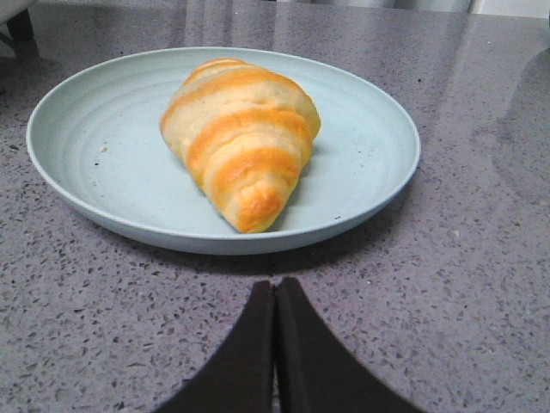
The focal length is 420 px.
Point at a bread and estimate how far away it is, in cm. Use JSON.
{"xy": [241, 142], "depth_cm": 19.2}
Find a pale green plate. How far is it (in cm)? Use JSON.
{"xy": [361, 181], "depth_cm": 23.2}
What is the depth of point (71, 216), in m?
0.196
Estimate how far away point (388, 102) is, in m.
0.262
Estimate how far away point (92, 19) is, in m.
0.428
